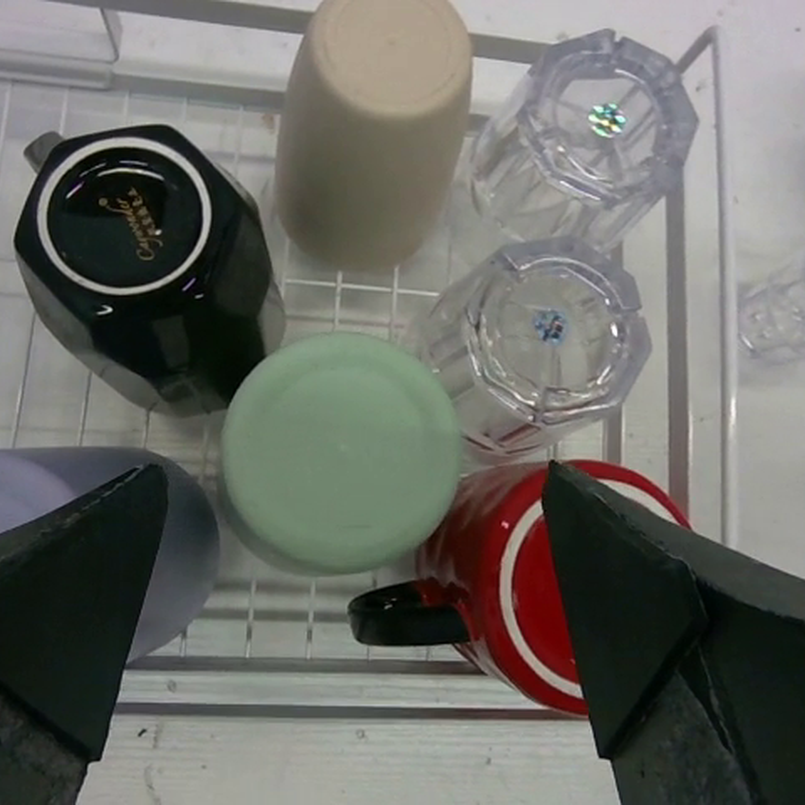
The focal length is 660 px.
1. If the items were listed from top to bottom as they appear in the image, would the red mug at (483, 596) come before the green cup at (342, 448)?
No.
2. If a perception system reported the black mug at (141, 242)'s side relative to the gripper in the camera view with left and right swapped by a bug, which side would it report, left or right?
Right.
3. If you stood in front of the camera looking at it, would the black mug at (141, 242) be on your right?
Yes.
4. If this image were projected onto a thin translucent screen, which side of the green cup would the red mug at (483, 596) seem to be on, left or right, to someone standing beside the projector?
Right.
